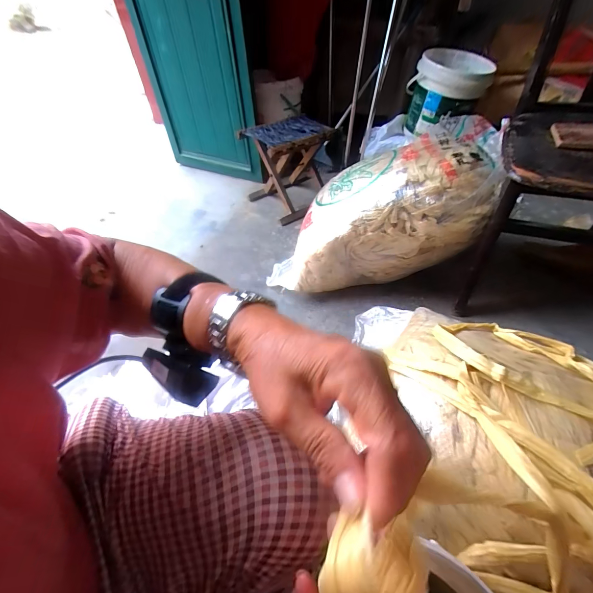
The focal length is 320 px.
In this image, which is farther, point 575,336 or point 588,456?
point 575,336

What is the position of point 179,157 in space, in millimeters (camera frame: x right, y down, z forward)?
(-605, -719, 1644)

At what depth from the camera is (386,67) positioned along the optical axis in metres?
1.497

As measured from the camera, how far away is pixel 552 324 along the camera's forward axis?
2.843ft

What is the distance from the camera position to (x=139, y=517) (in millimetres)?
250

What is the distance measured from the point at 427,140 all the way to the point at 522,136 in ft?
0.656

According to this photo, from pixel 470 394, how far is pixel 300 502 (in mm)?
352

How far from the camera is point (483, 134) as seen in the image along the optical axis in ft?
2.834

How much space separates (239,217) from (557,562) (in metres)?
1.264

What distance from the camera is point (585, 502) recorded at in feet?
1.171

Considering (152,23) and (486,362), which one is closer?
(486,362)

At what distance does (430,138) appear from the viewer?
799mm

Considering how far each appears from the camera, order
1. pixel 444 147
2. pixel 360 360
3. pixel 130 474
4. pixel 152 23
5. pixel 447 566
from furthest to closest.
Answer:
pixel 152 23 > pixel 444 147 > pixel 447 566 > pixel 130 474 > pixel 360 360

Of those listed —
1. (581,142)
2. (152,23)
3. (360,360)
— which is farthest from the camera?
(152,23)

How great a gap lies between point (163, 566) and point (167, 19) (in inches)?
60.24

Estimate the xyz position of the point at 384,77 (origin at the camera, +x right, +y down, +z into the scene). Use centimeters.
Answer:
(42.9, -106.7, 154.7)

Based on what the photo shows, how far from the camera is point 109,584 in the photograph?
0.240 m

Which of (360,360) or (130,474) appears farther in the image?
(130,474)

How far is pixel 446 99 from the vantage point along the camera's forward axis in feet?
4.056

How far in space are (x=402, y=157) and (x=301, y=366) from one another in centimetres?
81.2

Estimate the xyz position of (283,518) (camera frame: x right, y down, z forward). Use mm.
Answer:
(-8, 148, 212)

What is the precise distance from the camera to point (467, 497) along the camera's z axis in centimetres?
42.0

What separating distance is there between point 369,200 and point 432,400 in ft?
1.696
